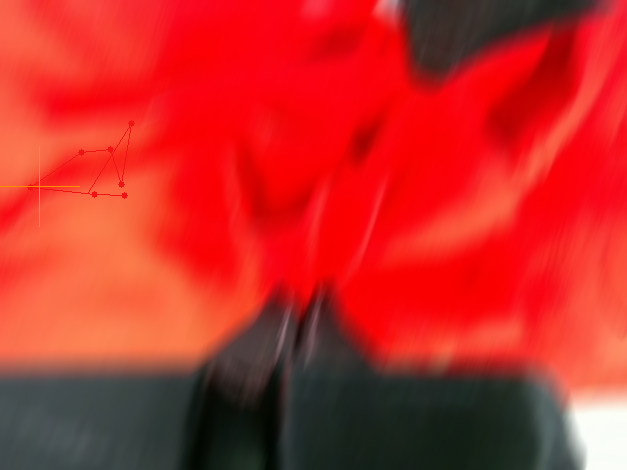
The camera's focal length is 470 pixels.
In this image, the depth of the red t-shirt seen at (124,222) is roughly 18.1 centimeters.
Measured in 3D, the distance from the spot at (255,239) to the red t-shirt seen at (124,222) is 5.2 centimeters.
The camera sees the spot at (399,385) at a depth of 3.3 centimeters.
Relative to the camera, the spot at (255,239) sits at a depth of 17.7 centimeters.
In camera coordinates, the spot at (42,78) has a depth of 16.3 centimeters.
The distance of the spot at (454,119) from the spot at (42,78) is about 15.3 centimeters.
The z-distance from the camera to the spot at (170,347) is 19.6 centimeters.
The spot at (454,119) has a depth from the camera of 18.7 centimeters.
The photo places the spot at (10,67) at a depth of 16.0 centimeters.
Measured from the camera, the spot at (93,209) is 17.6 centimeters away.
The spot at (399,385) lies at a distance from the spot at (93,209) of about 17.0 centimeters.
